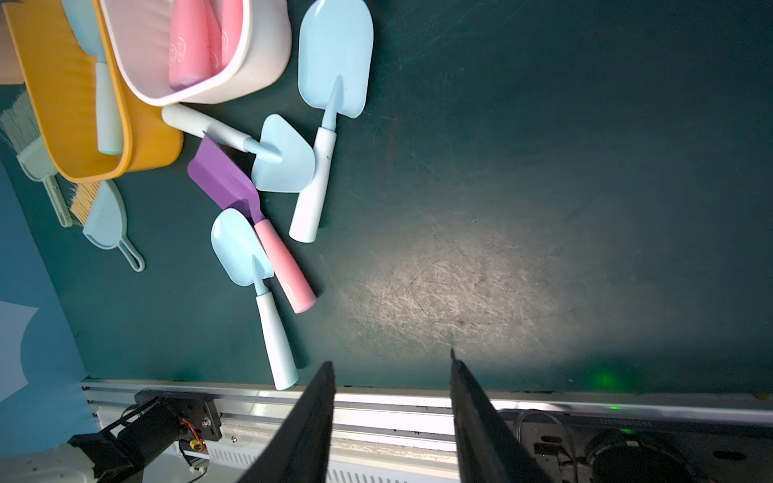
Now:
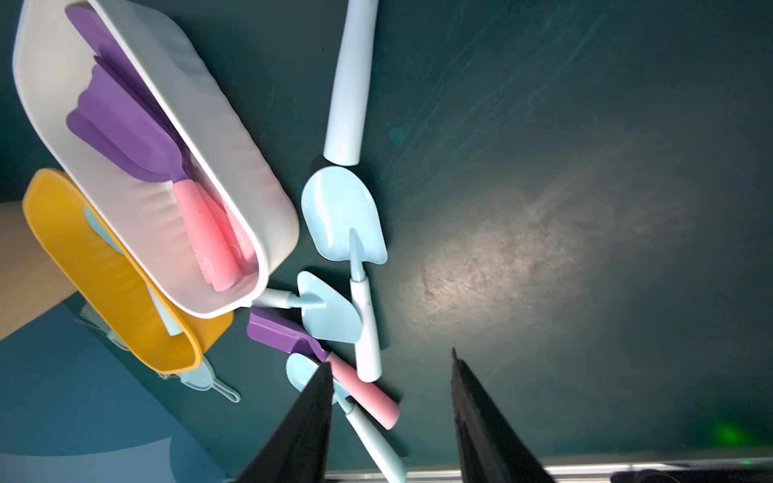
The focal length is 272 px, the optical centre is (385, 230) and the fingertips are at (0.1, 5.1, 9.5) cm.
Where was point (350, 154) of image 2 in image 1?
out of view
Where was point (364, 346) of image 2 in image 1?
[308, 198]
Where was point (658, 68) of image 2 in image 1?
out of view
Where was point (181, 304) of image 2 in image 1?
[131, 82]
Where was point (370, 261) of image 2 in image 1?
[345, 114]
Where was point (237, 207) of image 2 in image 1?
out of view
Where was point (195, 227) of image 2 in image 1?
[184, 10]
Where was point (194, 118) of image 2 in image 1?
out of view
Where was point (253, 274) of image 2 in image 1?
[223, 70]
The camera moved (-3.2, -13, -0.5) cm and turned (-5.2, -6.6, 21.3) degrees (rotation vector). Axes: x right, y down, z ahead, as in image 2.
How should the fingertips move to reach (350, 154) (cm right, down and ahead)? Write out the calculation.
In image 1: out of view, so can't triangulate
Depth by eye ~ 19.2 cm
Right of the camera ~ -2.5 cm
Down from the camera ~ -5.0 cm
Offset = (right, down, depth) - fingertips = (-2.5, -5.0, 19.2) - (0.1, 5.1, 9.5) = (-2.6, -10.1, 9.7) cm
Between the fingers? no
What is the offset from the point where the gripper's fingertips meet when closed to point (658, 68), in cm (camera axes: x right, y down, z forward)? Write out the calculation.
In image 1: out of view, so can't triangulate
Depth by eye ~ 13.9 cm
Right of the camera ~ 14.0 cm
Down from the camera ~ -7.7 cm
Offset = (right, down, depth) - fingertips = (14.0, -7.7, 13.9) - (0.1, 5.1, 9.5) = (13.9, -12.8, 4.4) cm
Between the fingers? no
